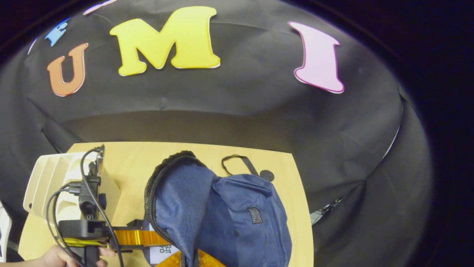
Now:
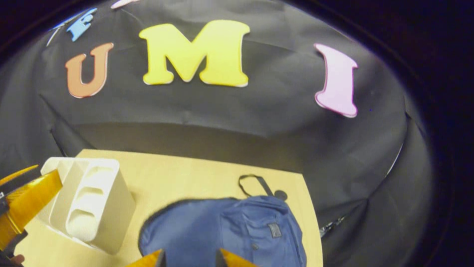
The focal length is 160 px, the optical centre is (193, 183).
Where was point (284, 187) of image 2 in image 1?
[271, 167]
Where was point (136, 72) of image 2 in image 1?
[111, 66]
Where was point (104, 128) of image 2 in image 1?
[89, 122]
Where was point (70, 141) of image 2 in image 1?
[61, 137]
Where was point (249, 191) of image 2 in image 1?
[232, 171]
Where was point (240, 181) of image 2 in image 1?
[224, 162]
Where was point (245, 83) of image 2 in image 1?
[218, 64]
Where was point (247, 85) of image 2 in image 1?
[220, 65]
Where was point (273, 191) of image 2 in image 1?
[259, 171]
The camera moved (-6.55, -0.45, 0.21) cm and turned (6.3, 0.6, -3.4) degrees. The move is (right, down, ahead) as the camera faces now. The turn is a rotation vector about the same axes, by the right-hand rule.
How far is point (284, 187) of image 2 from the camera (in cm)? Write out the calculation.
Same point in image 1: (271, 167)
Lens distortion: too large to triangulate
Estimated depth ≈ 55.0 cm
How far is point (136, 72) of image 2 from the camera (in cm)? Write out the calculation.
Same point in image 1: (111, 66)
Lens distortion: too large to triangulate
Estimated depth ≈ 38.6 cm
